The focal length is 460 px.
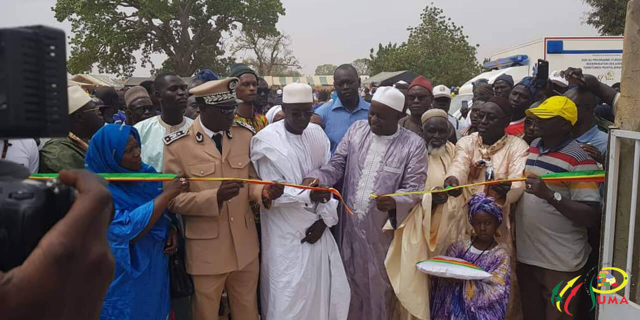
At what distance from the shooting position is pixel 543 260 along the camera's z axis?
3572mm

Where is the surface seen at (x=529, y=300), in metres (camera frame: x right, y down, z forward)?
(1.71, 1.15, 3.79)

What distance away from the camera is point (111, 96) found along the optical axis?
7316mm

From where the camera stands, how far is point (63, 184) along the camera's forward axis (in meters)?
1.45

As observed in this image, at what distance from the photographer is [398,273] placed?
3.70 metres

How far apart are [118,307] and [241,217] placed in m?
1.02

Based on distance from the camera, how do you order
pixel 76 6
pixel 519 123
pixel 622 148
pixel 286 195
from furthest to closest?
pixel 76 6 > pixel 519 123 > pixel 286 195 > pixel 622 148

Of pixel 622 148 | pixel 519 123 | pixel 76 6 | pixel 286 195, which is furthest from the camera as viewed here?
pixel 76 6

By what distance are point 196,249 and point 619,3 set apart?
79.1 ft

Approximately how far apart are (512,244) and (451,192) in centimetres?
72

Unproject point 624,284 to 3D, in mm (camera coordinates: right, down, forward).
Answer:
(1921, 785, 2930)

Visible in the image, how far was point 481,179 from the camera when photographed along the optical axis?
391 cm

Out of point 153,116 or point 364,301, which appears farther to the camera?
point 153,116

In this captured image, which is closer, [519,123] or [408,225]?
[408,225]

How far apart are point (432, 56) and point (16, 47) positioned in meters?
34.0

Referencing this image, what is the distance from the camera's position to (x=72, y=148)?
3.60 m

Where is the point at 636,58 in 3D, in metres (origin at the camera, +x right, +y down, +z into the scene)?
(1.92, -0.62, 2.81)

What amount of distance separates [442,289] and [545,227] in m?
0.92

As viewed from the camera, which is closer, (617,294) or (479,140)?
(617,294)

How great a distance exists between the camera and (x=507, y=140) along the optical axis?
3.95 metres

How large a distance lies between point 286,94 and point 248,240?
119 cm

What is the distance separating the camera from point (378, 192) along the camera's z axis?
3.74 metres

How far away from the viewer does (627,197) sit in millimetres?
2947
